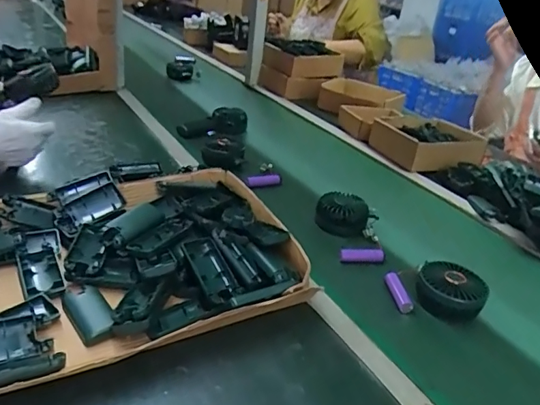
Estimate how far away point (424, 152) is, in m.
1.081
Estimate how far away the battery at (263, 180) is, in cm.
91.6
